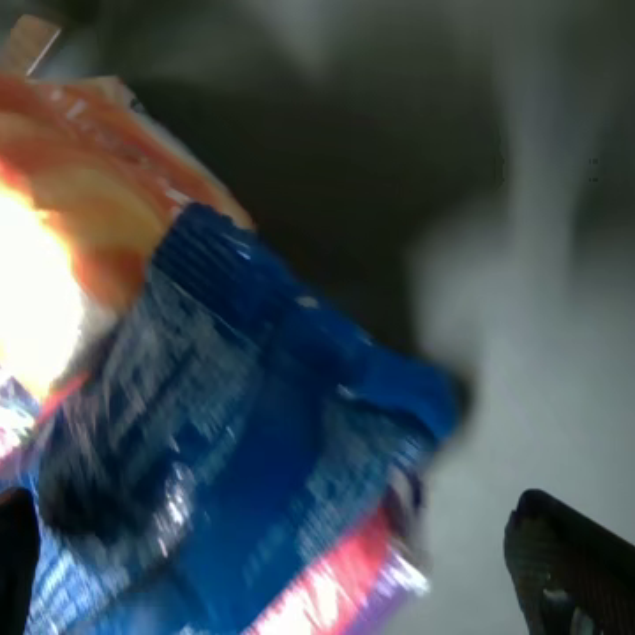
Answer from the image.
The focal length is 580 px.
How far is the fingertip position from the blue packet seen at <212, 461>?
1.9cm
